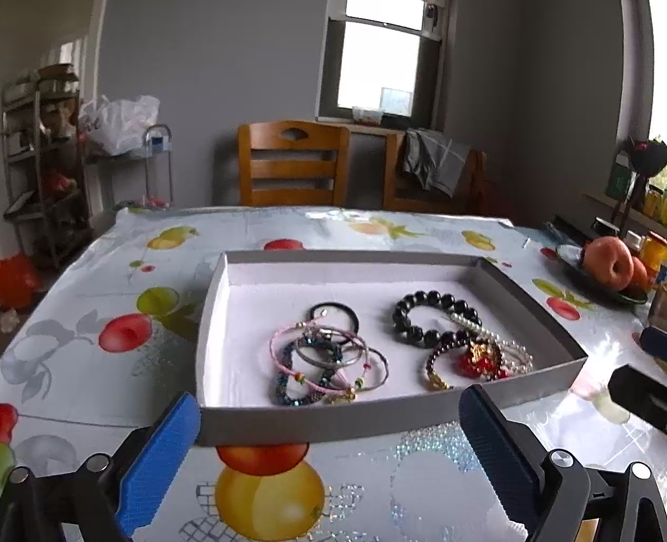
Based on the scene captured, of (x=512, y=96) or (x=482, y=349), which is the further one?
(x=512, y=96)

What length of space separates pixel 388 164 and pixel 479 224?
607 mm

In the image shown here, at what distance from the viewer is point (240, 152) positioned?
106.9 centimetres

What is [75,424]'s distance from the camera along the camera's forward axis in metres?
0.15

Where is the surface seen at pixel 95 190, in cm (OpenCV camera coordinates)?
(-100.2, -37.0, 109.4)

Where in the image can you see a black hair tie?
(333, 315)

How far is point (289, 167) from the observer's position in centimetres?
115.4

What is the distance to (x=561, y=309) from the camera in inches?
13.68

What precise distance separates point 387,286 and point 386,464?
20.6 centimetres

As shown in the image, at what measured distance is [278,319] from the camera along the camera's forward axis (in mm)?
273

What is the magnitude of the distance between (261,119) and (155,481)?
1268mm

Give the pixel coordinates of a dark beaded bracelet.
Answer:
(432, 317)

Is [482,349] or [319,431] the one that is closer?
[319,431]

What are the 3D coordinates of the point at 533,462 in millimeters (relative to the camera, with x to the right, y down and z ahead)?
(51, 47, 60)

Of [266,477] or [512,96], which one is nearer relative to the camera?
[266,477]

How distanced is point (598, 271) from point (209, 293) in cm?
52.3

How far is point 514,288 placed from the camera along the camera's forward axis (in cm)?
31.2

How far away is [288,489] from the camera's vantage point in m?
0.14

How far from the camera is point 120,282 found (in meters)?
0.30
